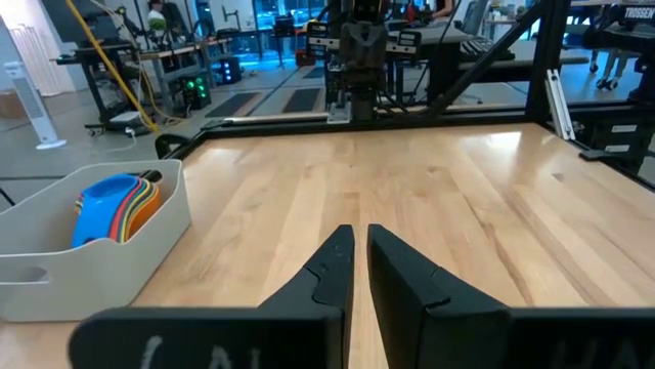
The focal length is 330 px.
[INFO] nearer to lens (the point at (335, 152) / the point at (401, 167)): The point at (401, 167).
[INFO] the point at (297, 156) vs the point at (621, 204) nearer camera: The point at (621, 204).
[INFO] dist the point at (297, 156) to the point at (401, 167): 7.9 inches.
